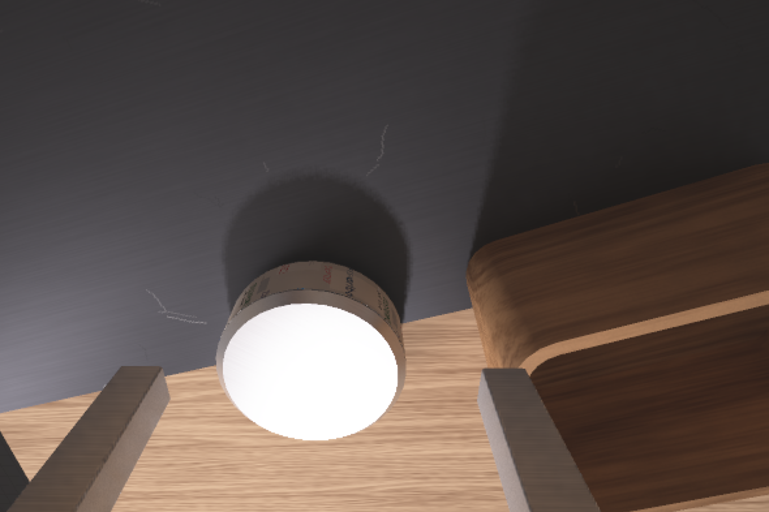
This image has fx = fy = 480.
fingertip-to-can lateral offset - Left: 1 centimeter
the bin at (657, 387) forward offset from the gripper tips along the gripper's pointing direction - 10 centimeters
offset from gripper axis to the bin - Right: 15 centimeters, then down: 8 centimeters
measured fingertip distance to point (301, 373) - 10 centimeters
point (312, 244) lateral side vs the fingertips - Left
